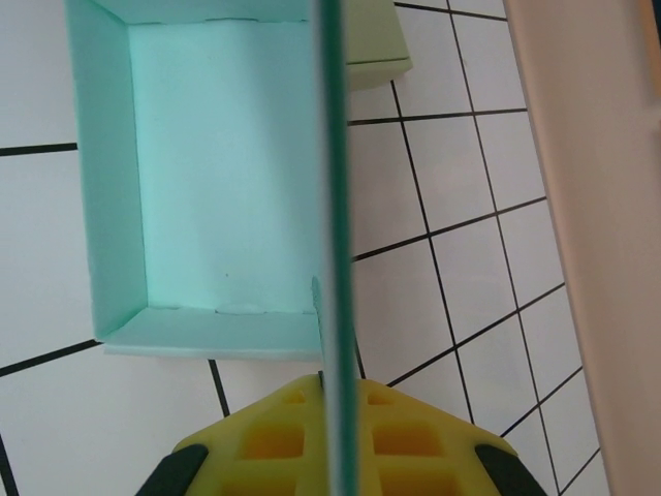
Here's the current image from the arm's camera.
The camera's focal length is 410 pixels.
closest to lens, pixel (291, 118) or pixel (496, 385): pixel (291, 118)
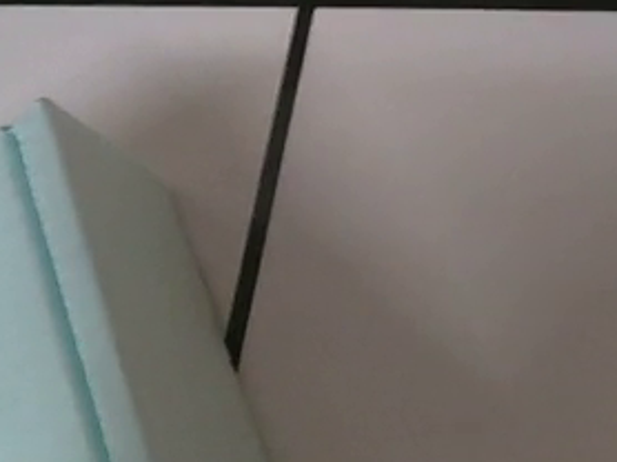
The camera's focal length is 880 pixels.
closest to lens, pixel (425, 358) or pixel (16, 376): pixel (16, 376)
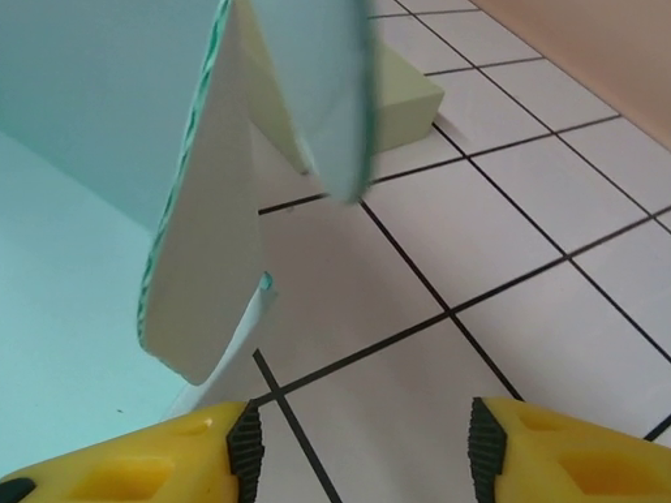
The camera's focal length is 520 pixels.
closest to lens, pixel (516, 467) or pixel (438, 377): pixel (516, 467)
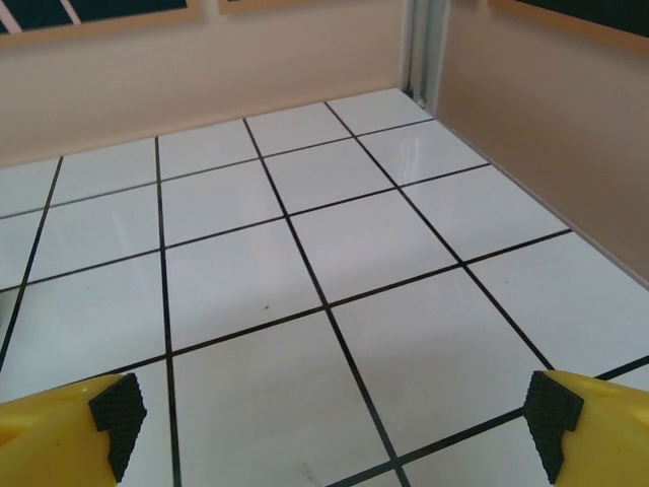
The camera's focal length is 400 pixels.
closest to lens, pixel (209, 142) or pixel (418, 52): pixel (209, 142)
